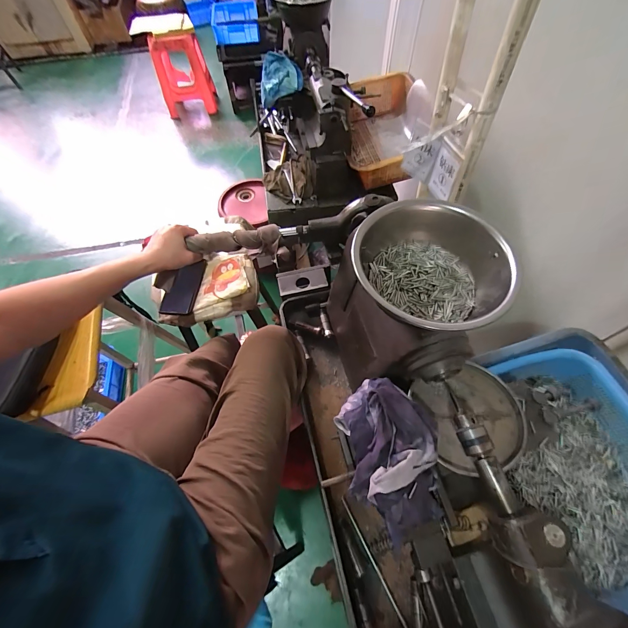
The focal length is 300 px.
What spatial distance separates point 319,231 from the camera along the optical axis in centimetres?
51.3

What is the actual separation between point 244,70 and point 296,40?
1680mm

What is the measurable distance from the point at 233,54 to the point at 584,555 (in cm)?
294.3

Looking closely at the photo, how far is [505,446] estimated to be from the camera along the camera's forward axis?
1.305 ft

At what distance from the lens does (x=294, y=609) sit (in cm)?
96.3

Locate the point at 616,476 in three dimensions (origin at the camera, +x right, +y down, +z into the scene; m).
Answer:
(0.478, 0.256, 0.479)

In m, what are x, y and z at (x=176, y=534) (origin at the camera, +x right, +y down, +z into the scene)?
(-0.133, 0.213, 0.293)

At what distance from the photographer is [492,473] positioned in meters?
0.324

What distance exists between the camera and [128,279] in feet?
1.499

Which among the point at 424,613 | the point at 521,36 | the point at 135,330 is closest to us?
the point at 521,36

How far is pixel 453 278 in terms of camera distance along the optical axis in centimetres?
39.3

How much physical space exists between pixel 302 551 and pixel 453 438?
0.918m

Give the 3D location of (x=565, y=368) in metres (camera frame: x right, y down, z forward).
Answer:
(0.437, 0.094, 0.528)

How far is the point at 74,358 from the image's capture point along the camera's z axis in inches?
23.91

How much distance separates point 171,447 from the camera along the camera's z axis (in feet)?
1.520

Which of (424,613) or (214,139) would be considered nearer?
(424,613)

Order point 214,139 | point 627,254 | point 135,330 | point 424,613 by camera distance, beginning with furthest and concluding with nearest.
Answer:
point 214,139, point 135,330, point 627,254, point 424,613

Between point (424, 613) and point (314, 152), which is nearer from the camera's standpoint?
point (424, 613)

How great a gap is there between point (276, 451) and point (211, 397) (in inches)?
8.42

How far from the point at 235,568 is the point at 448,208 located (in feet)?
1.621

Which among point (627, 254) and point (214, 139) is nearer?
point (627, 254)

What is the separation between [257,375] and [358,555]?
1.056ft

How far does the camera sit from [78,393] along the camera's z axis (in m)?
0.583
